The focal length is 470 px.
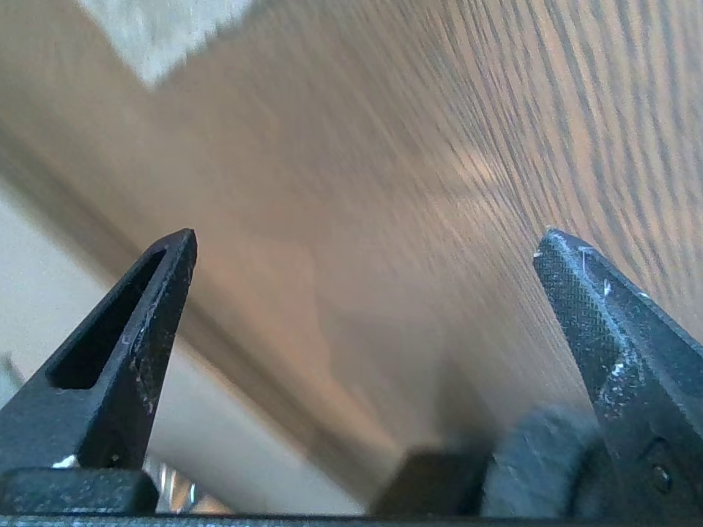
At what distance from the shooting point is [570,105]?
197 millimetres

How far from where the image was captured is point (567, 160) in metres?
0.22

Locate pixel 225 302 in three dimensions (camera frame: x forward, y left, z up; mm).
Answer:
(660, 181, -56)

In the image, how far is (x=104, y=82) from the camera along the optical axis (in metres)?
0.38

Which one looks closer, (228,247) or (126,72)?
(126,72)

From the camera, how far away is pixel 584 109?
0.639 ft

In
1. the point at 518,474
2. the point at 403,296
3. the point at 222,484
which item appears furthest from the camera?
the point at 222,484

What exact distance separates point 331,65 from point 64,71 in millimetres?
299

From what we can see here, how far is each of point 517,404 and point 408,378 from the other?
0.405ft

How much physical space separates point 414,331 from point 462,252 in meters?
0.14

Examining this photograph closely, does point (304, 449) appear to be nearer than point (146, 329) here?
No

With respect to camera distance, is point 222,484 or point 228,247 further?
point 222,484

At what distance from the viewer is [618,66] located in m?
0.18

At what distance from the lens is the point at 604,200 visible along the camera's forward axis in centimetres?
22.1

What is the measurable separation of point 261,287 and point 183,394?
0.35 meters

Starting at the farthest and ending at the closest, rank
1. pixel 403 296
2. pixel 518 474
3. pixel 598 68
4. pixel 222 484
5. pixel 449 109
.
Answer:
1. pixel 222 484
2. pixel 403 296
3. pixel 518 474
4. pixel 449 109
5. pixel 598 68

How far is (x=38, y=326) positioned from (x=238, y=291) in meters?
0.30

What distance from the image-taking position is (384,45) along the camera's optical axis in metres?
0.22

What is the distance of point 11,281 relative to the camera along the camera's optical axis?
61.3cm

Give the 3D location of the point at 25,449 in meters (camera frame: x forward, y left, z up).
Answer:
(0.063, 0.045, -0.026)

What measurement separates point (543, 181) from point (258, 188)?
0.750 feet

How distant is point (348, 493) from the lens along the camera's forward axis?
1.01 meters

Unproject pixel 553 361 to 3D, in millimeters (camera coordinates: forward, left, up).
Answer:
(340, -144, -70)
